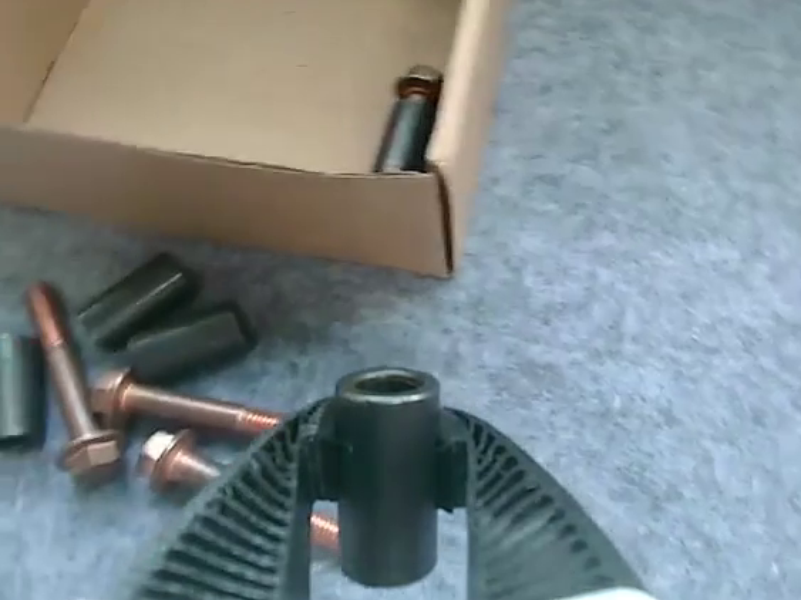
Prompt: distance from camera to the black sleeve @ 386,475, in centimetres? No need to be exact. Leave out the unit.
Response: 11

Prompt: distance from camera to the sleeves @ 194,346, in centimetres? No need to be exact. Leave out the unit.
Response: 21

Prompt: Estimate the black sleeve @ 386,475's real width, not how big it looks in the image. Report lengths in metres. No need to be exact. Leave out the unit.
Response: 0.02

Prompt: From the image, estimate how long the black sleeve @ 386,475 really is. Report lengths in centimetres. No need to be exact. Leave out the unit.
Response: 4

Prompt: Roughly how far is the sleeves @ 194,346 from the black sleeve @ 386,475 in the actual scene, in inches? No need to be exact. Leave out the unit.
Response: 5

